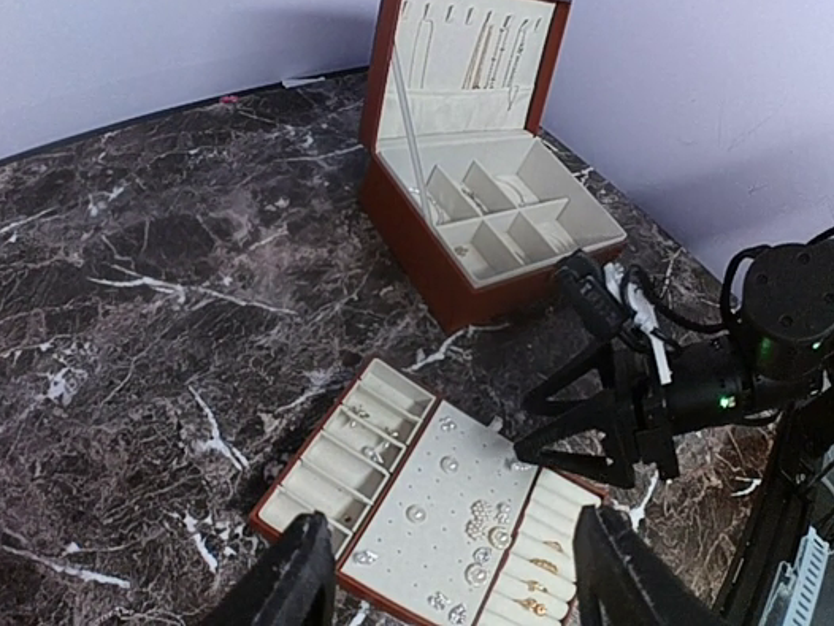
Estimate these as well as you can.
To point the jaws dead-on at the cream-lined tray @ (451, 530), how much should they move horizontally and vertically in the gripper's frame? Right: 0.002 metres; down: 0.208 metres.
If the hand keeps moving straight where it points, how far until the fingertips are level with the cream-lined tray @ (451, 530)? ~0.156 metres.
